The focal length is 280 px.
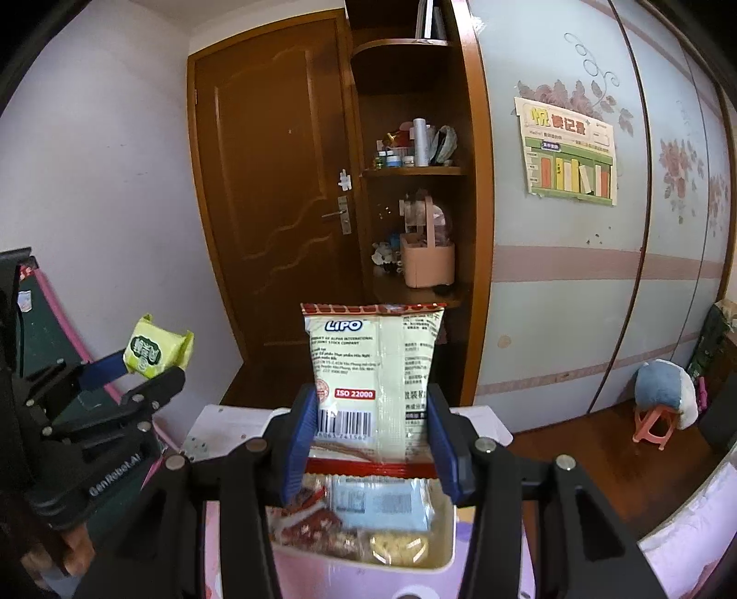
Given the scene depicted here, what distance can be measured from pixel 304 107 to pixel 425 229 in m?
0.887

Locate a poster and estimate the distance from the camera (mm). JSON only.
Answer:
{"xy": [569, 152], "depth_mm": 570}

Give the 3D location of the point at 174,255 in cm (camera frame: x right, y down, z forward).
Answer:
(-93.3, -29.9, 108.8)

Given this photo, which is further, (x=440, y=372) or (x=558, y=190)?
(x=440, y=372)

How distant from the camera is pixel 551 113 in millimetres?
520

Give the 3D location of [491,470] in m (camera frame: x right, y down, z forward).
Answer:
(0.033, 0.041, 0.063)

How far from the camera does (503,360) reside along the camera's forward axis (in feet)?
3.056

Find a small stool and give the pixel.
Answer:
[656, 424]

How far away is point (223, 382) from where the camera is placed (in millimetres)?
1475

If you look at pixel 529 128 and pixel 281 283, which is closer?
pixel 529 128

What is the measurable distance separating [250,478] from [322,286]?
147.3 cm

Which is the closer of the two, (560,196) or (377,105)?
(560,196)

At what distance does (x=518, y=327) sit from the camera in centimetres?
86.6

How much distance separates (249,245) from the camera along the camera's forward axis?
1.392 meters

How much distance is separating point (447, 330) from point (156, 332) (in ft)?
3.583

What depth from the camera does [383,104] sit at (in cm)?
101.7

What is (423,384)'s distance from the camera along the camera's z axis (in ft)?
0.371

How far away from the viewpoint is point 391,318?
12.6cm

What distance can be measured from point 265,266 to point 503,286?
3.913 feet
